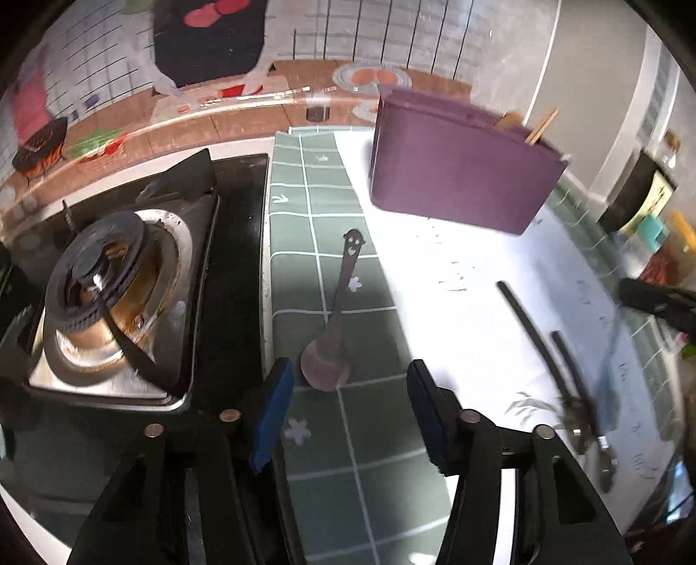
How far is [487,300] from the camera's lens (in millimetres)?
194

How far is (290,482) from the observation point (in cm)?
10.8

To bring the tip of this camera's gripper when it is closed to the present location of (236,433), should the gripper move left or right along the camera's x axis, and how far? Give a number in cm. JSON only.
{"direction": "left", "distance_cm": 3.3}

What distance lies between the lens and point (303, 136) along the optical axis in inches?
12.87

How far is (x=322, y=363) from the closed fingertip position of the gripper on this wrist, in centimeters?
2.4

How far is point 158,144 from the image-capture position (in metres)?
0.280

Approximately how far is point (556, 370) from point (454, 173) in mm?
185

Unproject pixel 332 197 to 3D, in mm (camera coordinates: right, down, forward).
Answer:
(-15, -92, 243)

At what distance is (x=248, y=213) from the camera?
21.7 cm

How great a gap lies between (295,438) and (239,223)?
0.173 m

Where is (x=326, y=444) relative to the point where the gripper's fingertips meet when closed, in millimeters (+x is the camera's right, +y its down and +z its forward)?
(-12, 43, -8)

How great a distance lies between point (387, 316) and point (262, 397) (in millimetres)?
109

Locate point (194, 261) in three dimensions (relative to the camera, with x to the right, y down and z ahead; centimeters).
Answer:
(-11.4, -2.4, 17.3)

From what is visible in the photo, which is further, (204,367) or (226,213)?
(226,213)

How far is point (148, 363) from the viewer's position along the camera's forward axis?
0.110 m

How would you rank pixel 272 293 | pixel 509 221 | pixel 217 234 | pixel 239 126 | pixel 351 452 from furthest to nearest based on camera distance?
pixel 239 126, pixel 509 221, pixel 217 234, pixel 272 293, pixel 351 452

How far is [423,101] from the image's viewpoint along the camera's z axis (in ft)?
0.673

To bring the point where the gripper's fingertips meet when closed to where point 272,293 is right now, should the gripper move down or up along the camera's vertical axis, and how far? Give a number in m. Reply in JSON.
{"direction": "up", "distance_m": 0.035}

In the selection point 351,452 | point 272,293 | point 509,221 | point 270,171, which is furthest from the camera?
point 270,171

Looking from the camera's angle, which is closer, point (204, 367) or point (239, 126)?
point (204, 367)

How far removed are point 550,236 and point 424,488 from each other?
32.2 centimetres

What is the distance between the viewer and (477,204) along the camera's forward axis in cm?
22.4

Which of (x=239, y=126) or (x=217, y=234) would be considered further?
(x=239, y=126)

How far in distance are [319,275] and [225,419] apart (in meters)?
0.128

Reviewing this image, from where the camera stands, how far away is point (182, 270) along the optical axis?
0.169 m

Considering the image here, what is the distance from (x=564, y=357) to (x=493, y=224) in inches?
5.89

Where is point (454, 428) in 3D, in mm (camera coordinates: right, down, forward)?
(33, 43, 72)
